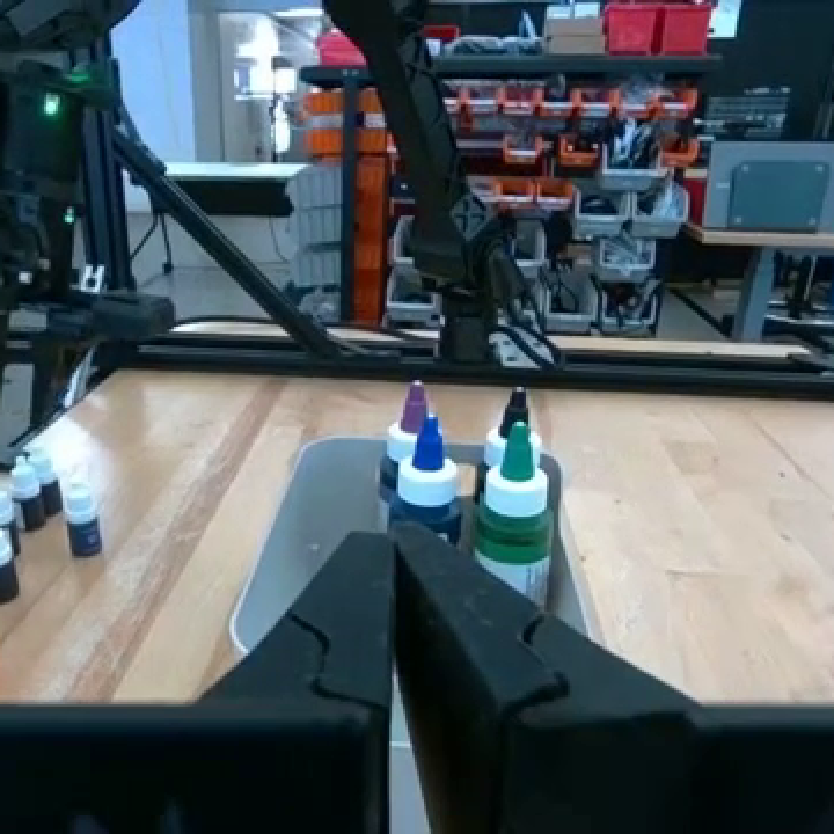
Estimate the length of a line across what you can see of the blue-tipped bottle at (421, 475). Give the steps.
True span ≈ 2.6 cm
Edges: (400, 471), (457, 482)
Span in the image = √((457 - 400)² + (482 - 471)²) = 58 px
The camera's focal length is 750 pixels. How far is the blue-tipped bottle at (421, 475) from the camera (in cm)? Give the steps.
Depth = focal length × true span / span in the image = 750 × 2.6 / 58 = 33.6 cm
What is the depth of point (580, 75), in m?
2.06
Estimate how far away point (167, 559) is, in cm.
45.7
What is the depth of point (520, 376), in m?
0.72
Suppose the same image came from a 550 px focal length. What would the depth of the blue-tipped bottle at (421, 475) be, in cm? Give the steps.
Depth = focal length × true span / span in the image = 550 × 2.6 / 58 = 24.7 cm
